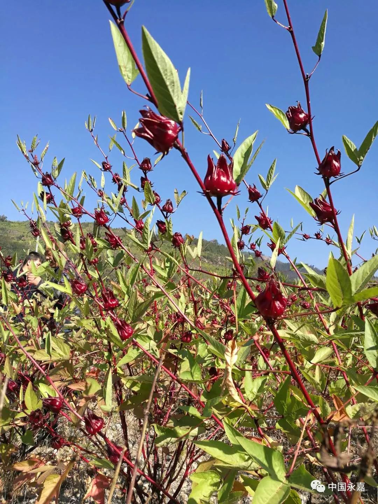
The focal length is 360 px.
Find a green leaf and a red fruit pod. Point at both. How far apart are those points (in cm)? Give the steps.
Green leaf: at (163, 78), depth ≈ 28.5 cm
Red fruit pod: at (157, 130), depth ≈ 31.3 cm
Gap across the image ≈ 3.2 cm
Depth gap = 31.3 - 28.5 = 2.8 cm
Distance = sqrt(gap across the image^2 + depth gap^2) = sqrt(3.2^2 + 2.8^2) = 4.3 cm
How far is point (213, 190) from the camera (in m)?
0.350
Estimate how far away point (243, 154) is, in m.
0.406
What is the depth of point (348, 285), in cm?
36.8
